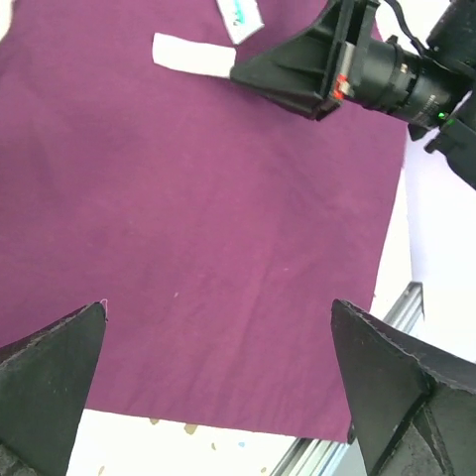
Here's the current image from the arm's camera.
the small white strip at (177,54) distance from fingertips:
0.250 meters.
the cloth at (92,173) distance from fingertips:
0.172 meters.
